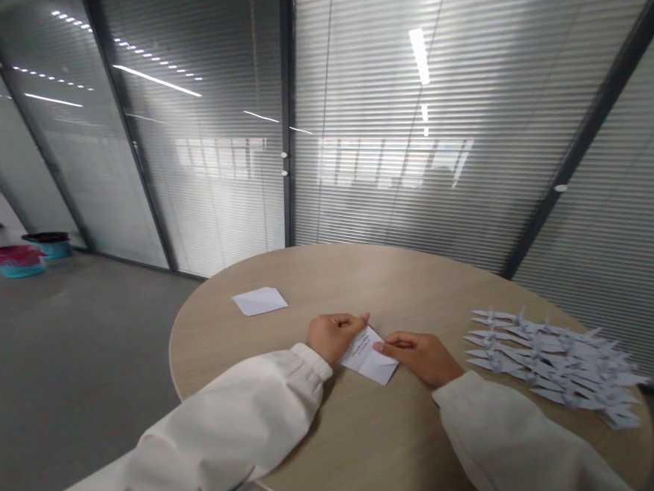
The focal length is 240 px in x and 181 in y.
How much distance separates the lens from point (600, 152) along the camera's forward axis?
0.81m

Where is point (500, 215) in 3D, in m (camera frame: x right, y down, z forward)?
(0.768, -0.173, 1.058)

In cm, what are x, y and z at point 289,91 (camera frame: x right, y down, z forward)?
(-16.2, -89.3, 107.5)

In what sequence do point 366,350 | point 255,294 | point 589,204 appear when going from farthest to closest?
point 589,204
point 255,294
point 366,350

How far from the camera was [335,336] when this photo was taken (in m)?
0.31

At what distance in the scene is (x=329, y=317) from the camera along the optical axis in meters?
0.33

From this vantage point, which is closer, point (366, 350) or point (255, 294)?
point (366, 350)

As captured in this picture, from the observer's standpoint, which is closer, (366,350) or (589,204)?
(366,350)

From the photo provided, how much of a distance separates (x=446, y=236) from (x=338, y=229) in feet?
1.74

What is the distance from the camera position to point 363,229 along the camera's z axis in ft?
4.07

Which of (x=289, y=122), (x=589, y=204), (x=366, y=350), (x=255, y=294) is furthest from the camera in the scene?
(x=289, y=122)

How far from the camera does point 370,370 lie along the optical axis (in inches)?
12.79

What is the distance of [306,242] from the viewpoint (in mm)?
1381

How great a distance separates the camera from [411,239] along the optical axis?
1.17 metres

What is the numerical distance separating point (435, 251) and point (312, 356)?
3.336 ft

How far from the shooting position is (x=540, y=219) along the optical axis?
93.5 centimetres

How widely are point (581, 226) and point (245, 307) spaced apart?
4.064 feet

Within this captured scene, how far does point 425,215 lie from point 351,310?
2.804ft

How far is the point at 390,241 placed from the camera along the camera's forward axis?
47.46 inches

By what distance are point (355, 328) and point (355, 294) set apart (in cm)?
24.4

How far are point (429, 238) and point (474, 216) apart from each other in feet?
0.75

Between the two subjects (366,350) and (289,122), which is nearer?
(366,350)

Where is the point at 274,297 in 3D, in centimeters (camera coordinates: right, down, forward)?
(-11.8, 15.5, 52.6)
